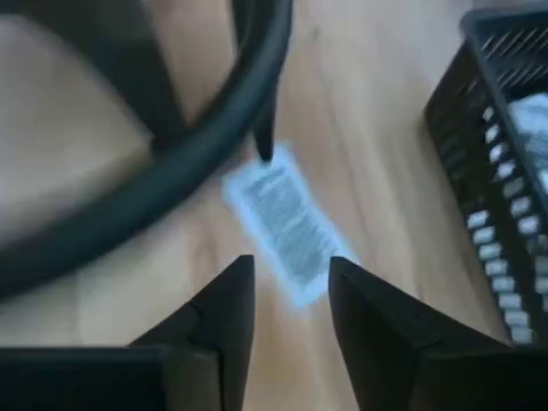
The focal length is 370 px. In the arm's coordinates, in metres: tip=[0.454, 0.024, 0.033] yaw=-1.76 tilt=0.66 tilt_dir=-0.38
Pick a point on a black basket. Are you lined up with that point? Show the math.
Black basket: at (539, 49)
Where the gripper would land if lowered straight down: (267, 282)
Gap right in the picture ≈ 0.115 m
Gap up in the picture ≈ 0.099 m
Picture right, in the arm's axes = (cos(yaw), sin(yaw)) = (cos(-1.76), sin(-1.76)) = (-0.188, -0.982)
Picture up, in the arm's axes = (-sin(yaw), cos(yaw)) = (0.982, -0.188)
Move = gap right × picture right + gap up × picture up = 0.115 × (-0.188, -0.982) + 0.099 × (0.982, -0.188) = (0.076, -0.132) m
New position = tip + move = (0.454, 0.024) + (0.076, -0.132) = (0.530, -0.108) m
Distance to move = √(0.076² + (-0.132)²) = 0.152 m
Lined up (within 0.02 m)? 0.152 ≥ 0.02, so no
